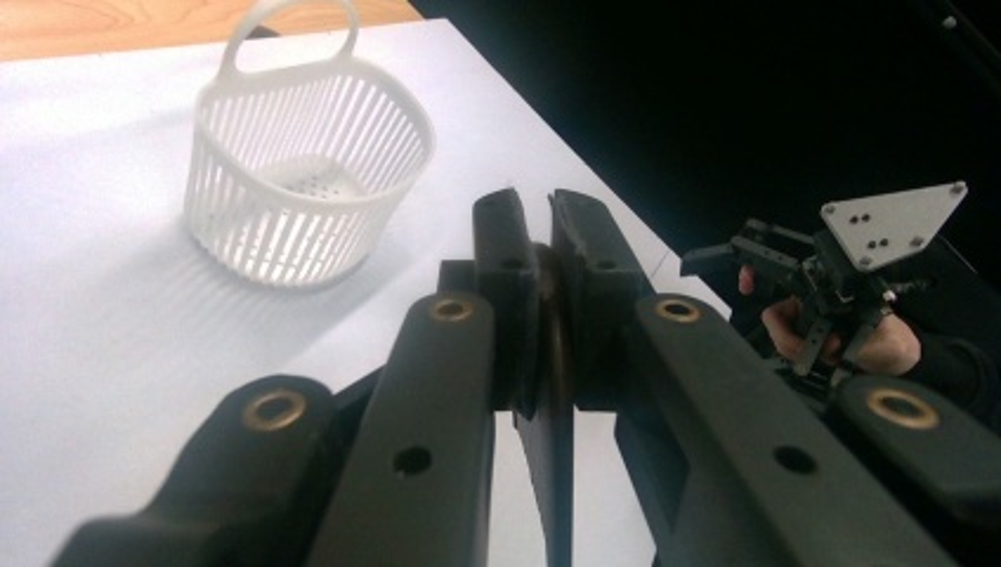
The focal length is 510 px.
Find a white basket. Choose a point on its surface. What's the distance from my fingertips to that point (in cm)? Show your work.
Where the fingertips would meet: at (523, 261), depth ≈ 10.8 cm
White basket: at (315, 147), depth ≈ 36.5 cm
Forward = object depth - fingertip depth = 36.5 - 10.8 = 25.7 cm
Right of the fingertips ≈ -13.7 cm
Down from the fingertips ≈ -9.3 cm
Distance = sqrt(forward^2 + right^2 + down^2) = sqrt(25.7^2 + (-13.7)^2 + (-9.3)^2) = 30.6 cm
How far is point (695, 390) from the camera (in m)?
0.06
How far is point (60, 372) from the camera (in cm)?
23.0
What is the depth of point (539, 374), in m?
0.09
